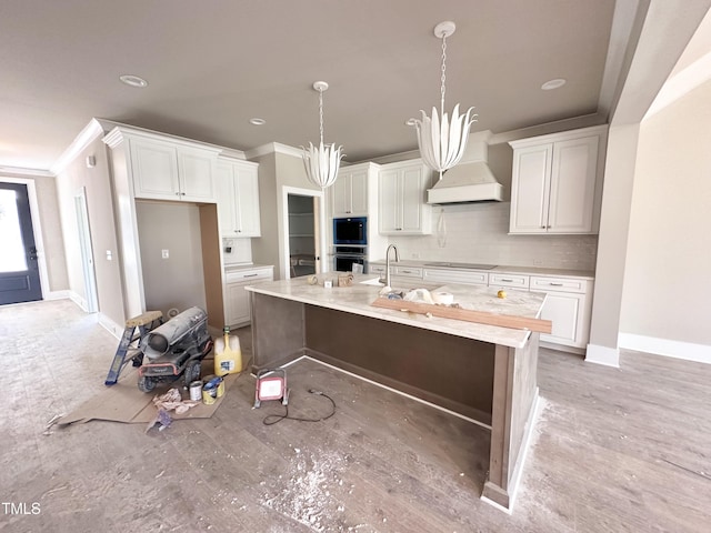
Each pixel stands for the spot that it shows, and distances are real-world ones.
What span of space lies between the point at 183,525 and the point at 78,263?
591 cm

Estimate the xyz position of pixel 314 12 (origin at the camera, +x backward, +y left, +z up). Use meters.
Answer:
(-1.73, 0.24, 1.49)

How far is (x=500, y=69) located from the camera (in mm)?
2355

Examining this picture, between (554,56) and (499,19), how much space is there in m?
0.70

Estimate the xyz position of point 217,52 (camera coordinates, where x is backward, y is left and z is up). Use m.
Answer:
(-2.09, 0.98, 1.52)

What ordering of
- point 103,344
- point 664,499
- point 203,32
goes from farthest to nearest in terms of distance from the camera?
point 103,344 → point 203,32 → point 664,499

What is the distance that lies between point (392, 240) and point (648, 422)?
3714 mm

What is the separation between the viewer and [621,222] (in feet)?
9.53

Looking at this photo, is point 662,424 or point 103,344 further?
point 103,344

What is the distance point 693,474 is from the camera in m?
1.70

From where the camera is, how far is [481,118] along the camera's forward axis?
339 cm

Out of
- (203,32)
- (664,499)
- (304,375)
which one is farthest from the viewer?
(304,375)

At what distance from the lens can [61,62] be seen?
2150 millimetres

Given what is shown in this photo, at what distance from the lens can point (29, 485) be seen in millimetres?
1652

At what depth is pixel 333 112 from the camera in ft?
10.3

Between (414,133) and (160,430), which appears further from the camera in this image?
(414,133)

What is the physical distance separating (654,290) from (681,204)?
3.04 feet

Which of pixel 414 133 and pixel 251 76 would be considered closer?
pixel 251 76

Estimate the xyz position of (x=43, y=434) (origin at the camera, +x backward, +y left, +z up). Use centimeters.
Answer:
(-206, 218, -118)

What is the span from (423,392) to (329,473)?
3.31 feet

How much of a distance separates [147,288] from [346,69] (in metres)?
3.65

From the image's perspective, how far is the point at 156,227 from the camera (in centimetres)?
396

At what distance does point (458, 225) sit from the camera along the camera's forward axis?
4.45 metres
